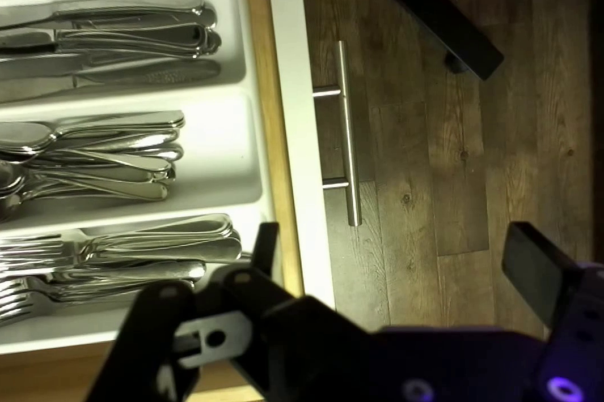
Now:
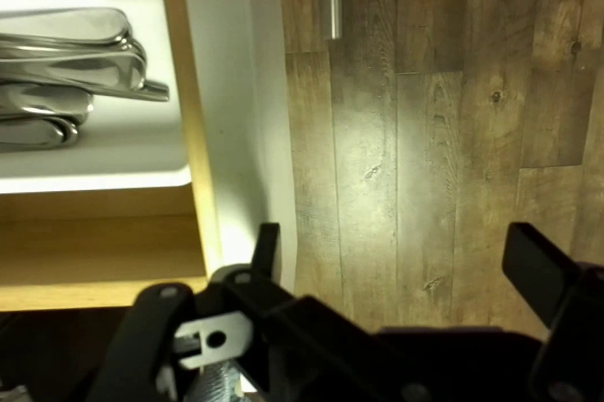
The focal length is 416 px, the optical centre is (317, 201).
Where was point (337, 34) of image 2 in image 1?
hidden
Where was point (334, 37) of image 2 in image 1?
hidden
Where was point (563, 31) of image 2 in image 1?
[451, 144]
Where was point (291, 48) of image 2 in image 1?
hidden
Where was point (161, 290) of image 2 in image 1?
on the gripper
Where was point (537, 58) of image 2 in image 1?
[434, 165]
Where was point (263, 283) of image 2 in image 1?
on the gripper
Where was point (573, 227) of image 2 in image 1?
[493, 304]
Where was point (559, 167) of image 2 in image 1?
[470, 253]
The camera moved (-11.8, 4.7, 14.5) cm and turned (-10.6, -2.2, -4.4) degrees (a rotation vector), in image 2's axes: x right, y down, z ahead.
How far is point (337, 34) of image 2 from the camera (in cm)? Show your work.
Match in image 1: hidden, so can't triangulate
Depth ≈ 90.1 cm
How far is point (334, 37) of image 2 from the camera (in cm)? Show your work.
Match in image 1: hidden, so can't triangulate
Depth ≈ 90.2 cm
